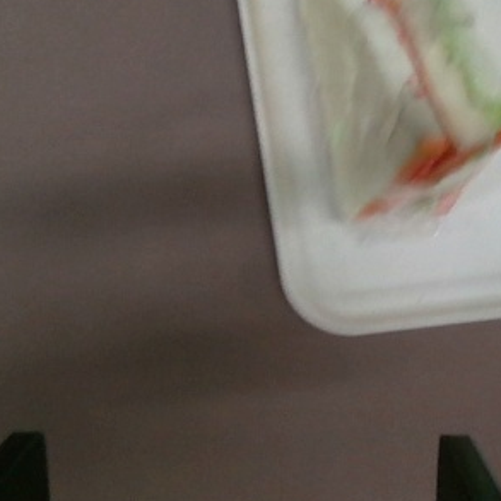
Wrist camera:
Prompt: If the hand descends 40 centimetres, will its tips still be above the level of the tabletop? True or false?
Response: False.

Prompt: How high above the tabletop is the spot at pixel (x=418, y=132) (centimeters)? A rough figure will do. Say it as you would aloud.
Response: Six centimetres.

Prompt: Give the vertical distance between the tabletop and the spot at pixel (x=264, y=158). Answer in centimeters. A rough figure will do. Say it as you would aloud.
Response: Zero centimetres.

